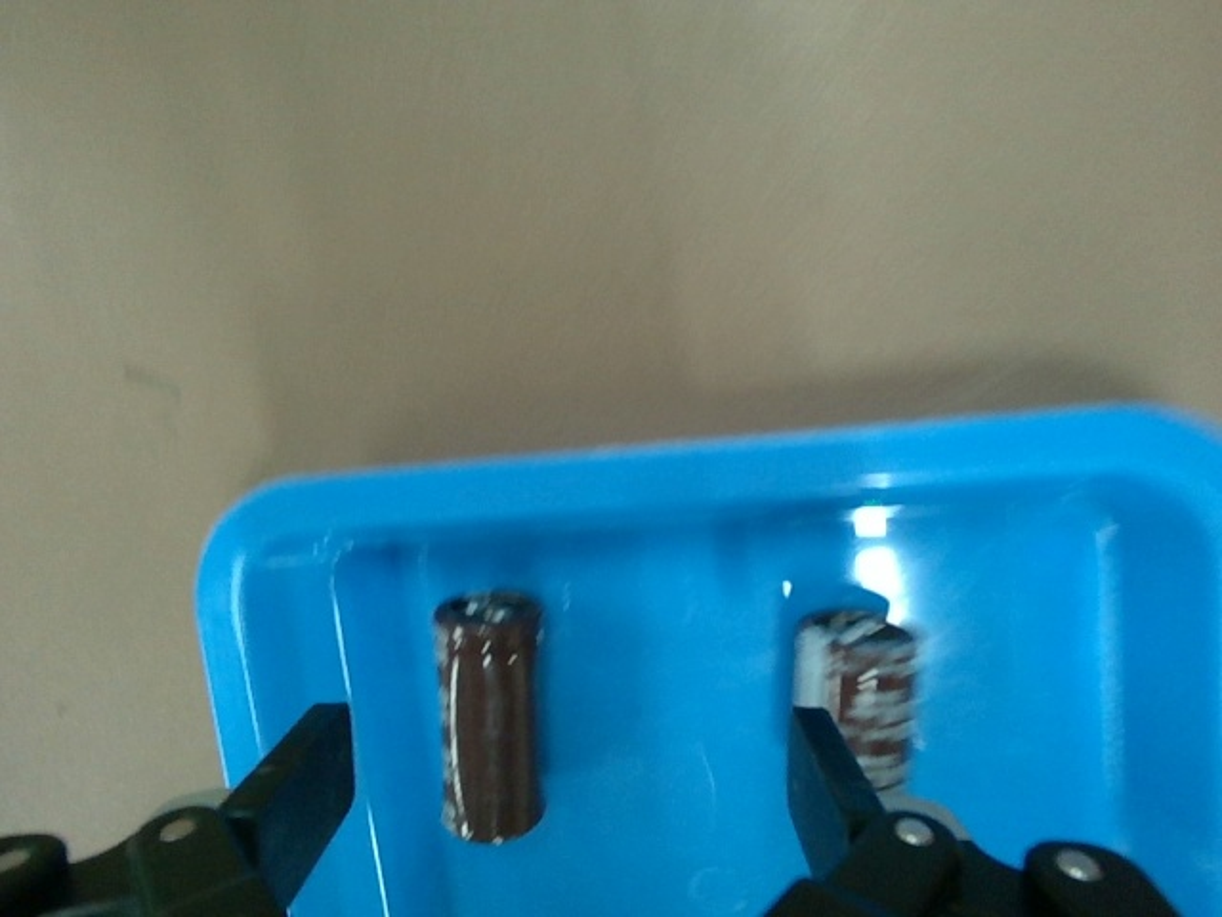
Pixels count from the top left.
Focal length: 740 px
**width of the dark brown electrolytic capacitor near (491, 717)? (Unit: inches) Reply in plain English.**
Side to side, the width of the dark brown electrolytic capacitor near (491, 717) is about 1.0 in.

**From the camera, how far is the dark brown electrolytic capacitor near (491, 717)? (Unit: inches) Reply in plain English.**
Relative to the camera, the dark brown electrolytic capacitor near (491, 717) sits at a depth of 7.6 in.

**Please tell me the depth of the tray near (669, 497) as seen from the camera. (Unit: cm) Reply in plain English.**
From the lens, the tray near (669, 497) is about 17.1 cm away.

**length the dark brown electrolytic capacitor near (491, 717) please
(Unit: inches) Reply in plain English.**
The actual length of the dark brown electrolytic capacitor near (491, 717) is close to 2.7 in.

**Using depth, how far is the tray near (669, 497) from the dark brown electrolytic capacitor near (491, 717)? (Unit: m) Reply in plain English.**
The real-world distance between the tray near (669, 497) and the dark brown electrolytic capacitor near (491, 717) is approximately 0.076 m.

